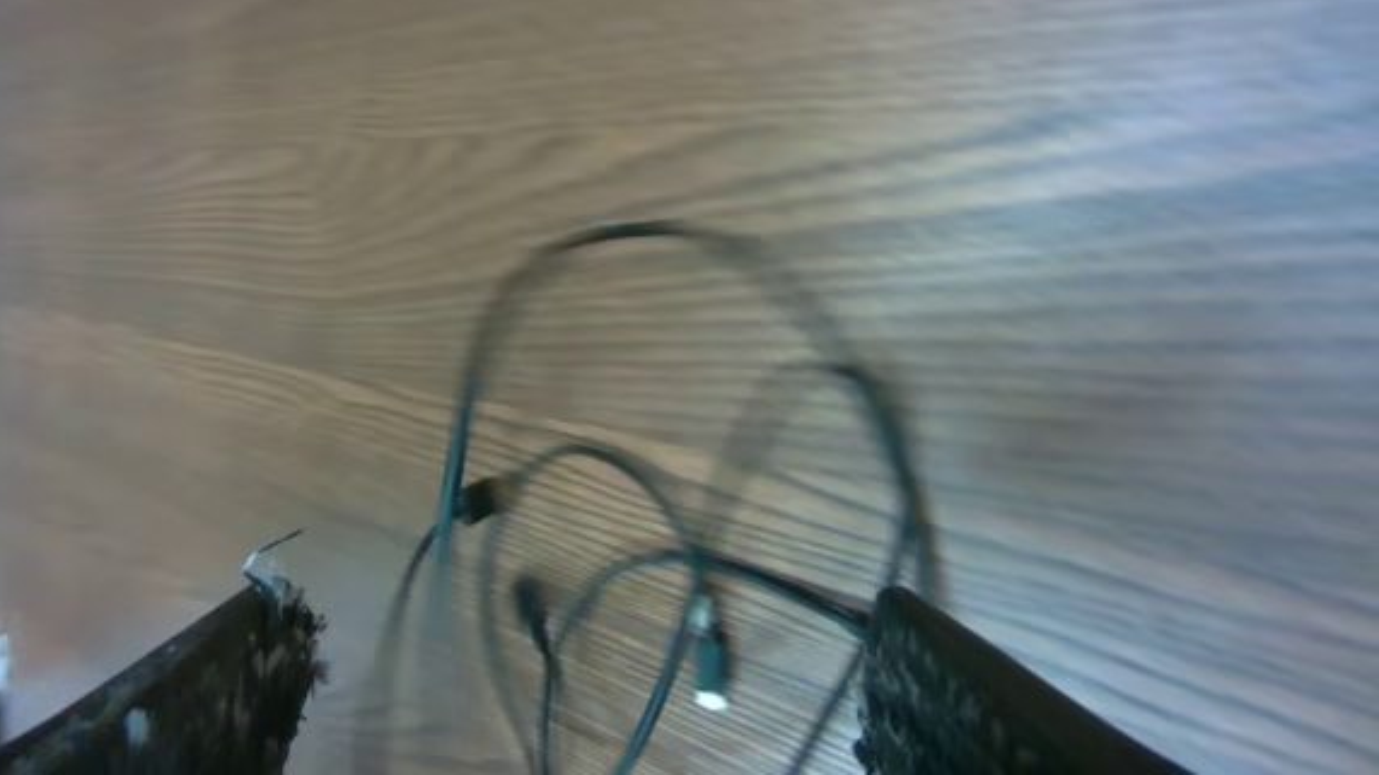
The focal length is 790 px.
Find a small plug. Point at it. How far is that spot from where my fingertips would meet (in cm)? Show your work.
Where the fingertips would meet: at (597, 624), depth ~ 9.5 cm
Small plug: at (706, 626), depth ~ 29.6 cm
Forward = object depth - fingertip depth = 29.6 - 9.5 = 20.1 cm
Right of the fingertips ~ 4.1 cm
Down from the fingertips ~ 7.5 cm
Distance = sqrt(forward**2 + right**2 + down**2) = sqrt(20.1**2 + 4.1**2 + 7.5**2) = 21.8 cm
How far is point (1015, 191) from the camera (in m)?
0.23
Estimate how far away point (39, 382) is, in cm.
66.4
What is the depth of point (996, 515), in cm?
23.6
